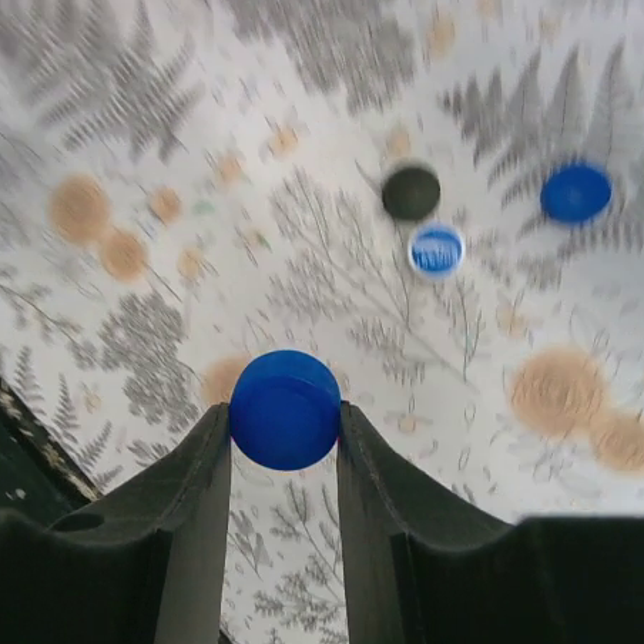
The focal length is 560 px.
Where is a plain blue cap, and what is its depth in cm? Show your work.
Position in the image: (576, 191)
Opposite edges: (553, 172), (596, 215)
Size in pixels = sqrt((596 - 553)**2 + (215 - 172)**2) = 61 px
Actual size ~ 2.9 cm
Distance from the camera = focal length * actual size / size in pixels = 560 * 2.9 / 61 = 26.6 cm
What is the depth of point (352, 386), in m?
0.31
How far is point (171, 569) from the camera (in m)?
0.06
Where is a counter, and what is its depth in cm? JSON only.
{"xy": [93, 126], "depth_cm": 33.1}
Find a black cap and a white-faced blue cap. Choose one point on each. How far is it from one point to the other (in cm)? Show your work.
Black cap: pixel (411, 191), depth ~ 28.4 cm
White-faced blue cap: pixel (436, 251), depth ~ 27.9 cm
Offset in the image plane ~ 3.3 cm
Depth offset = 28.4 - 27.9 = 0.5 cm
Total distance = sqrt(offset in the image plane**2 + depth offset**2) = sqrt(3.3**2 + 0.5**2) = 3.3 cm
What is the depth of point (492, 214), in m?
0.29
